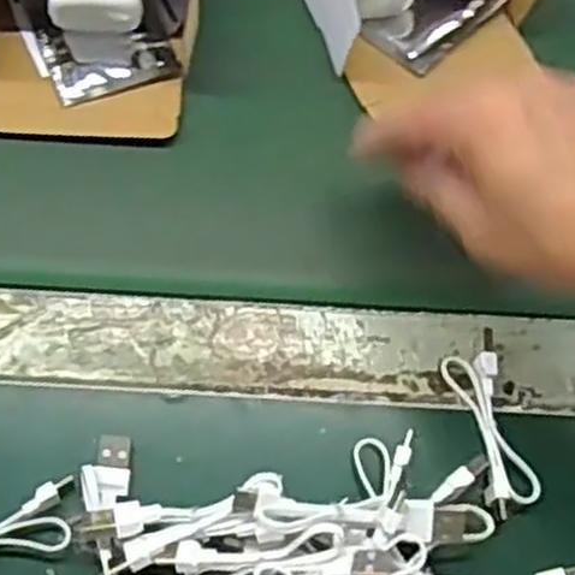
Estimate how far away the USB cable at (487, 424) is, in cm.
35.9
